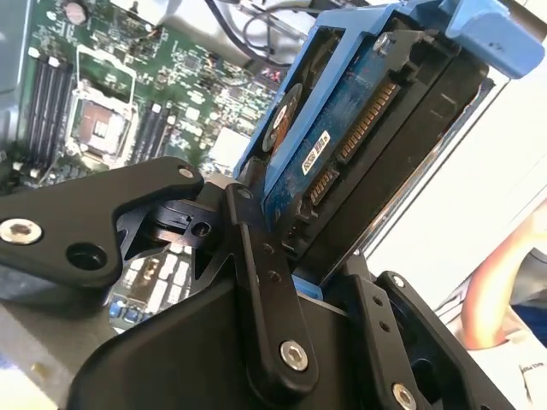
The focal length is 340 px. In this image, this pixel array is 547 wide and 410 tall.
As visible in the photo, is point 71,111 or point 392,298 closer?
point 392,298

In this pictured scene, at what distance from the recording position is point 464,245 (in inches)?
22.24

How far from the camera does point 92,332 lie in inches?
2.46

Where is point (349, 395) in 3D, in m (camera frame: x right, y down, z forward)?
(0.017, 0.041, 0.072)

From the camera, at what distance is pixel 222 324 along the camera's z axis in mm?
73

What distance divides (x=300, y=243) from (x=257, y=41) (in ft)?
1.11

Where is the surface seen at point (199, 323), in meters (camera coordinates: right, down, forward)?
(-0.015, 0.025, 0.071)

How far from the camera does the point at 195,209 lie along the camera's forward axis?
106 mm

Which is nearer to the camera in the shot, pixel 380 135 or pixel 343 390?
pixel 343 390

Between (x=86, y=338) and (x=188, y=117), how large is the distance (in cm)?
38.4

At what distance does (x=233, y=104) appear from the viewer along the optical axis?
0.41m

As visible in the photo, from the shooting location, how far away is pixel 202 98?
0.41 meters

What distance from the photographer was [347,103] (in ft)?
0.34

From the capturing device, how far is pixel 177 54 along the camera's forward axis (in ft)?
1.25

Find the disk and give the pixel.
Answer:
[367, 145]

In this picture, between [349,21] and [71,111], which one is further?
[71,111]

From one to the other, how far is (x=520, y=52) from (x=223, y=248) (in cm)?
8.7

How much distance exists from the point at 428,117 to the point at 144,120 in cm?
39.0
